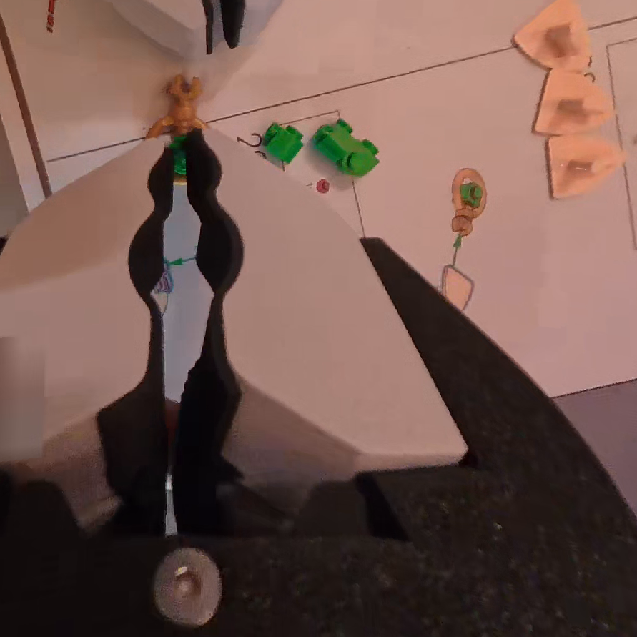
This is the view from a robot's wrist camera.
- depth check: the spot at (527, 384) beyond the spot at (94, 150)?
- No.
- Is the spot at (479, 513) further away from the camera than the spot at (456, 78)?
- No.
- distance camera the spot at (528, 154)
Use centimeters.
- 15.9 cm.
